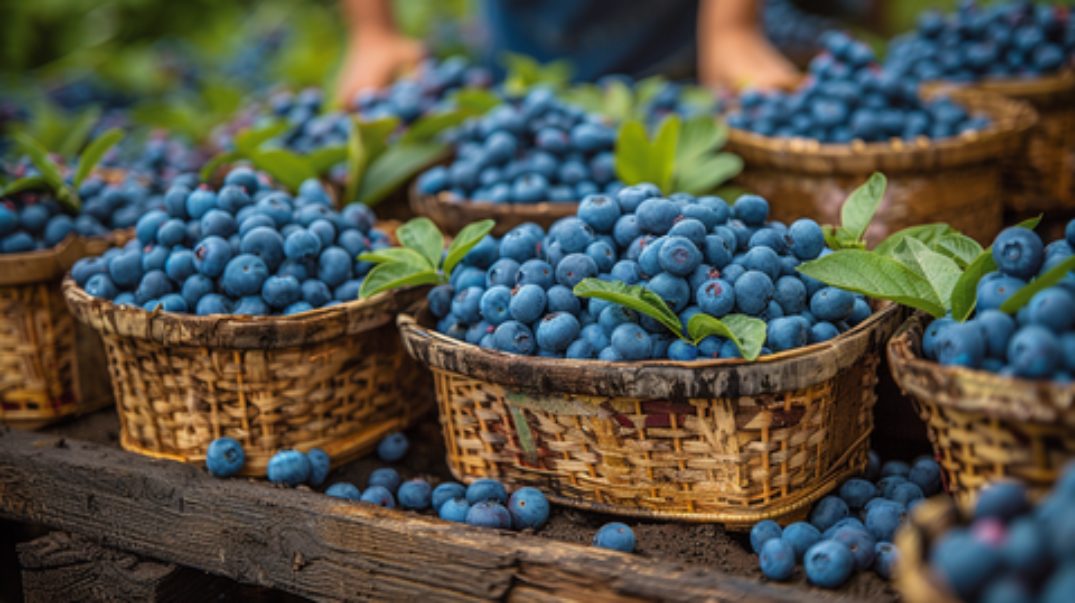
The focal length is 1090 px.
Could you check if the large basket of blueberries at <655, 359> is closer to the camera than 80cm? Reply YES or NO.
YES.
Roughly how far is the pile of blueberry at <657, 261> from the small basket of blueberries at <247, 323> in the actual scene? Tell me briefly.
Approximately 17.6cm.
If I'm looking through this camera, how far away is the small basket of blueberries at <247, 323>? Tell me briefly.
46.4cm or so.
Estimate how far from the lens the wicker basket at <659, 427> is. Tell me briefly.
Depth: 41.6cm.
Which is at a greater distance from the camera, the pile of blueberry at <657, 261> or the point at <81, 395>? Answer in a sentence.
The point at <81, 395> sits farther back.
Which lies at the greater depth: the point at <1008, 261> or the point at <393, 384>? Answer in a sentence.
The point at <393, 384> is the farther one.
